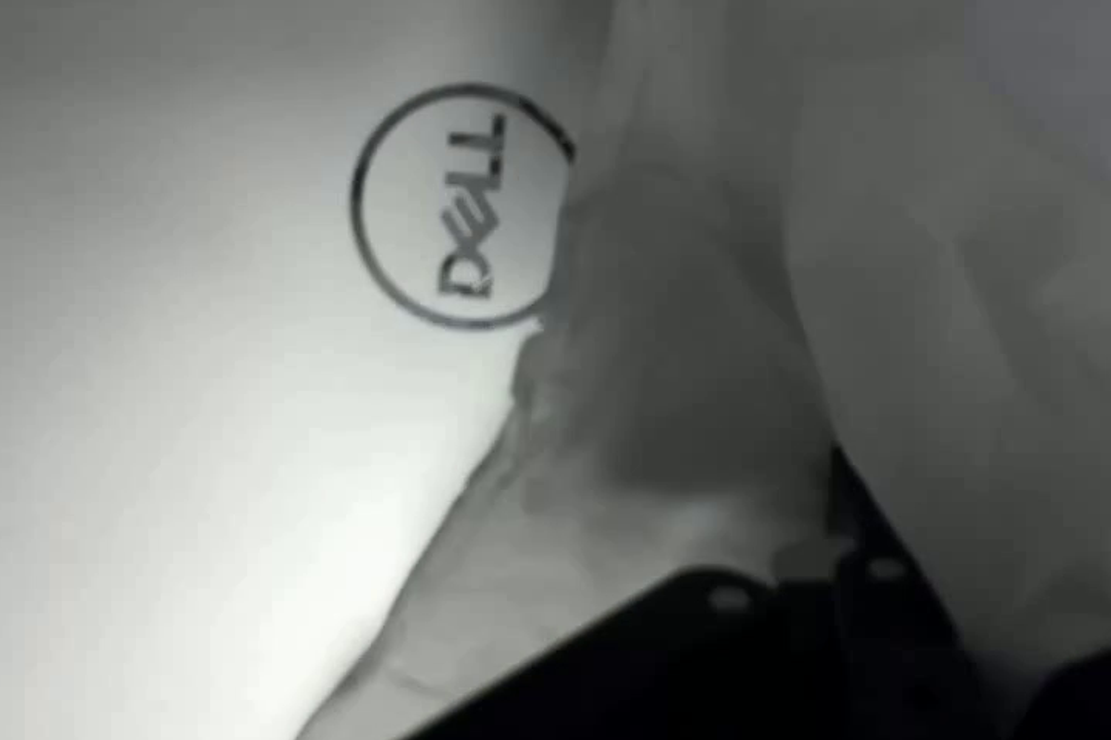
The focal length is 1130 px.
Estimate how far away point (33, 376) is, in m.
0.185
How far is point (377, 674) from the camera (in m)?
0.188
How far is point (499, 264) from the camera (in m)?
0.178
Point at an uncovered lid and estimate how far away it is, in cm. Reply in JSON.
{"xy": [67, 454], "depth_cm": 18.7}
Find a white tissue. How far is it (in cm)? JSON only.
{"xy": [1070, 266], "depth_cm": 11.9}
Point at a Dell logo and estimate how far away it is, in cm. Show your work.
Location: (467, 204)
Edge pixels: (431, 322), (478, 84)
Apparent size = √((478 - 431)² + (322 - 84)²) = 243 px
Actual size ≈ 3.8 cm
Distance = focal length · actual size / apparent size = 1130 · 3.8 / 243 = 17.7 cm
